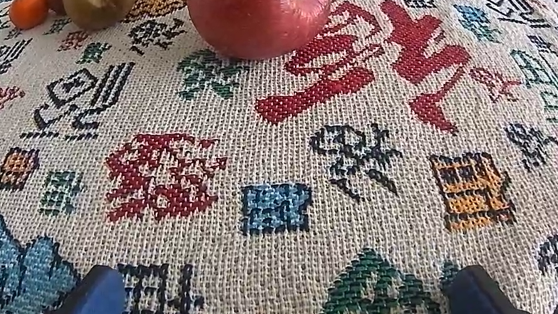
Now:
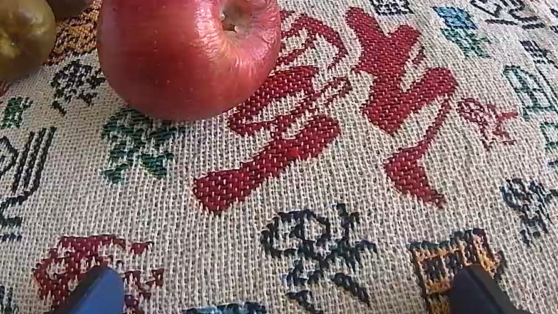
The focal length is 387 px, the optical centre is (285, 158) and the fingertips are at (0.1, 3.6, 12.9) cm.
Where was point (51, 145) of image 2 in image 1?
[130, 74]
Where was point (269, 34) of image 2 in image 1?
out of view
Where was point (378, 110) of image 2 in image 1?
[405, 68]
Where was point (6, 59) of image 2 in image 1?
[93, 8]
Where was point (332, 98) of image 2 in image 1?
[368, 57]
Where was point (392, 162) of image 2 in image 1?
[416, 101]
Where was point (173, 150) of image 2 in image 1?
[239, 81]
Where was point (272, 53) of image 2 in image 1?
[323, 15]
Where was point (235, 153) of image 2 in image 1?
[290, 86]
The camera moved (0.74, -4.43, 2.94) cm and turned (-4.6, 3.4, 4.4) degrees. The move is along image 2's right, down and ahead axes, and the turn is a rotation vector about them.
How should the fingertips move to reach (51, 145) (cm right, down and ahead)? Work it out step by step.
Match in image 1: (130, 74)
Lens distortion: significant, but it mostly cancels in the depth
Without the rotation = (130, 74) rotated by (4.6, -3.4, -4.4) degrees = (92, 52)
Shift in y = 52 − 145 = -93 px
Pixels from centre = 52 − 158 = -106 px
Depth = (focal length × move down − pixels from centre × move ahead) ÷ shift = (387 × (-4.43) − (-106) × 2.94) ÷ (-93) = (-1714.41 − (-311.64)) ÷ (-93) = -1402.77 ÷ (-93) = 15.1 cm
Right of the camera ≈ -10.5 cm
Down from the camera ≈ -0.6 cm
Offset = (right, down, depth) − fingertips = (-10.5, -0.6, 15.1) − (0.1, 3.6, 12.9) = (-10.6, -4.2, 2.2) cm
Between the fingers? no
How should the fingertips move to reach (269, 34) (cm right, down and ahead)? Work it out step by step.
Match in image 1: out of view, so can't triangulate
Depth ≈ 13.5 cm
Right of the camera ≈ -0.6 cm
Down from the camera ≈ -4.5 cm
Offset = (right, down, depth) − fingertips = (-0.6, -4.5, 13.5) − (0.1, 3.6, 12.9) = (-0.7, -8.1, 0.6) cm
Between the fingers? no
